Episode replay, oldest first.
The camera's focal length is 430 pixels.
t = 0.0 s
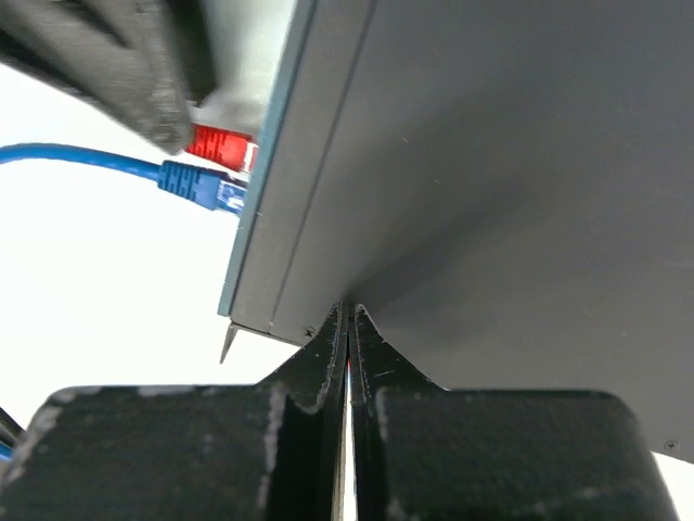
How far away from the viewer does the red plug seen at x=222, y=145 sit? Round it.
15 centimetres.
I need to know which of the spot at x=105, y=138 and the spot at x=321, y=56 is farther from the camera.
The spot at x=105, y=138.
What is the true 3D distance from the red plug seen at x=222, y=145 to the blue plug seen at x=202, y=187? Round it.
2 centimetres.
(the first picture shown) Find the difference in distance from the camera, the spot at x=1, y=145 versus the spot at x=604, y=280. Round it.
4 centimetres.
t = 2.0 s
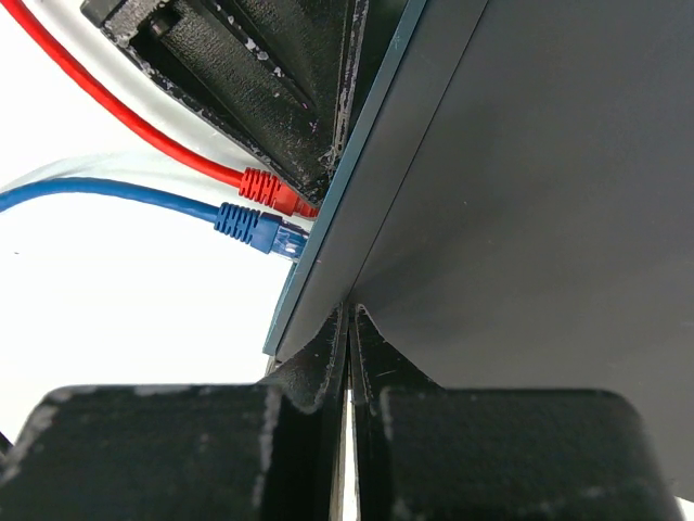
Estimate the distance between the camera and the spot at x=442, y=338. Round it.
16 centimetres.
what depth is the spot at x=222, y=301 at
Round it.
20 centimetres.
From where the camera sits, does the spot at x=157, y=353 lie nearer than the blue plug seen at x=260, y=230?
No.
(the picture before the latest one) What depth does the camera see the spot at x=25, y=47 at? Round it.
11 centimetres.
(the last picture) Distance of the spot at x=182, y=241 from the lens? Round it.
19 centimetres.
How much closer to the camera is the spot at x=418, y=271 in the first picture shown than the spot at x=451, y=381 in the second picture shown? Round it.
2 centimetres.
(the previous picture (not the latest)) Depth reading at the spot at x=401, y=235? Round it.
14 centimetres.
